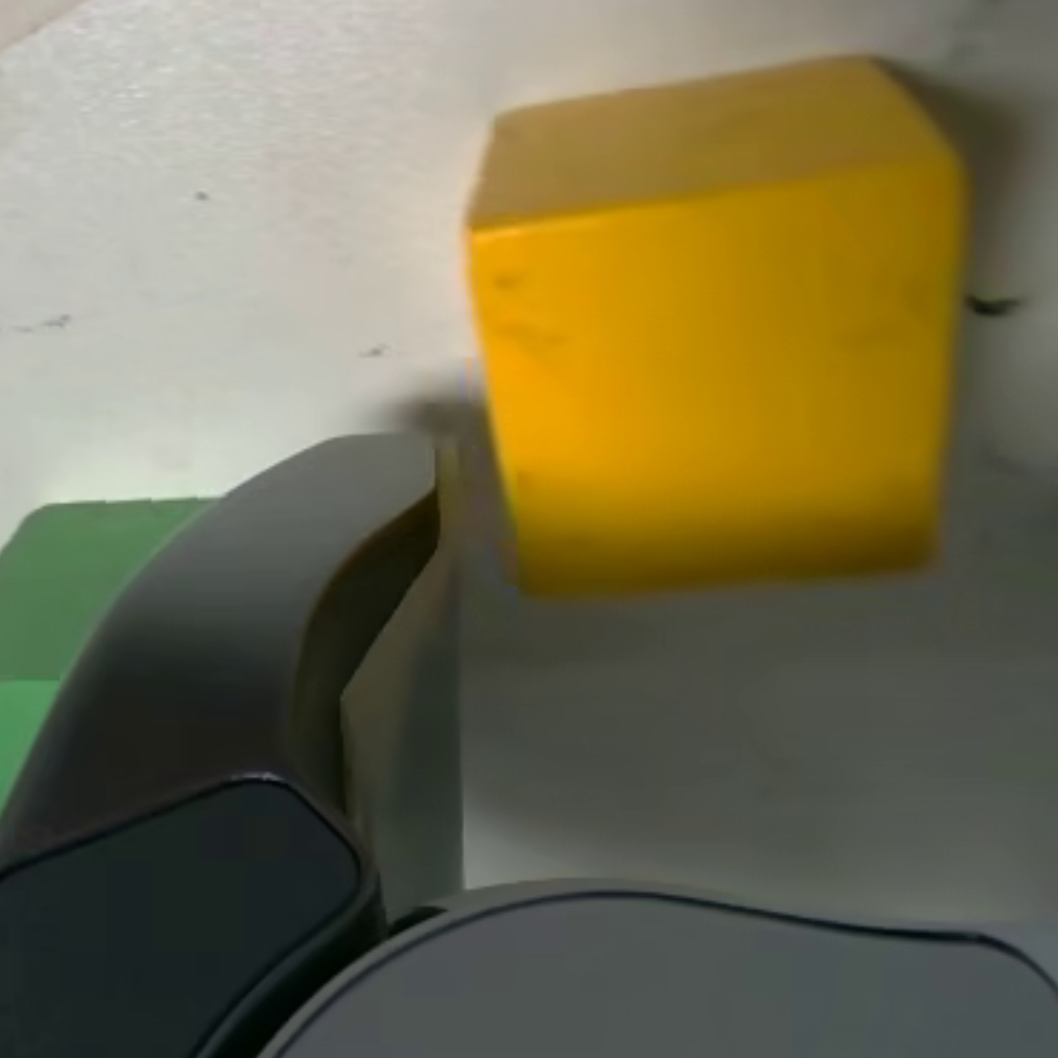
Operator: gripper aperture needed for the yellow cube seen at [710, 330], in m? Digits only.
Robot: 0.042
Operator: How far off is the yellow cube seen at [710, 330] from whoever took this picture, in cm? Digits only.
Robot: 10.0
